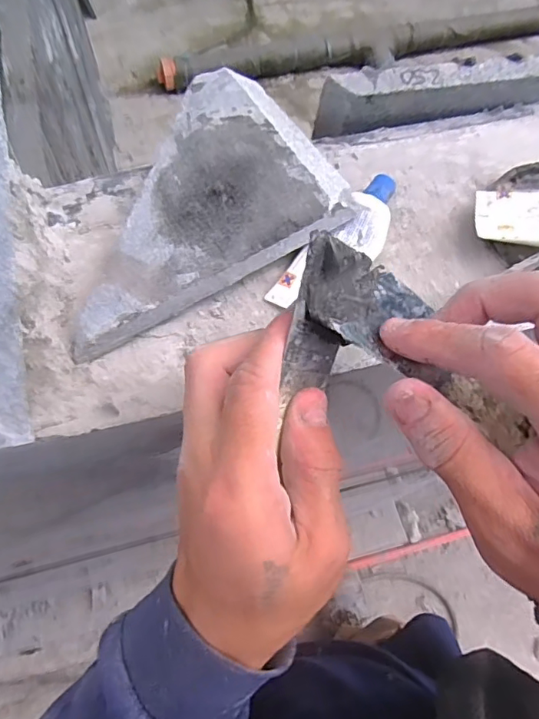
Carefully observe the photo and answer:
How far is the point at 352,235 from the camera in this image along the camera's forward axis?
336 millimetres

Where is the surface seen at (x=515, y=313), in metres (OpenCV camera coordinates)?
(0.088, -0.016, 0.192)

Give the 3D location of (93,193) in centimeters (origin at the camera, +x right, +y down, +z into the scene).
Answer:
(-11.7, -11.0, 35.4)

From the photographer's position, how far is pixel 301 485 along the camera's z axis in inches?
8.02

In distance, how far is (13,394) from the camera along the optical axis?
0.825 ft

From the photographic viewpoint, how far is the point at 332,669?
0.417 meters

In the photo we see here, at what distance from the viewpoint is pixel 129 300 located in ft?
0.984

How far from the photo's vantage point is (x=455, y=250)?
1.144ft

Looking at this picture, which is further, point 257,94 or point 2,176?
point 257,94

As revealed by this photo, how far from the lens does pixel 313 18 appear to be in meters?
1.982

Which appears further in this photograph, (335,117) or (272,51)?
(272,51)

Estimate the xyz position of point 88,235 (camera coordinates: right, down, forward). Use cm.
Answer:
(-11.6, -7.9, 34.3)

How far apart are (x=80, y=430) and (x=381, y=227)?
0.212 m

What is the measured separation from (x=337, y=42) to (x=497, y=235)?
184.1cm

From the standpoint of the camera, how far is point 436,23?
1872 millimetres

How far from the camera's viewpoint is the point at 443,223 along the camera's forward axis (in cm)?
35.6

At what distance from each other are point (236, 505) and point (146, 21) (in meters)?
2.175

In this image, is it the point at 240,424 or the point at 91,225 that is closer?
the point at 240,424

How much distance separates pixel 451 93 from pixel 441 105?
11 mm

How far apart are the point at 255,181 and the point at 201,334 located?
10.0 cm

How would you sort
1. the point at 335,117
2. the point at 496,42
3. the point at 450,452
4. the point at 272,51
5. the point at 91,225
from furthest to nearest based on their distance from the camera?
the point at 496,42 > the point at 272,51 > the point at 335,117 > the point at 91,225 > the point at 450,452

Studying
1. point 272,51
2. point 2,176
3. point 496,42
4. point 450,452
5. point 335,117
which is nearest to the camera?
point 450,452

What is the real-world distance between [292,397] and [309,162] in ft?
0.615
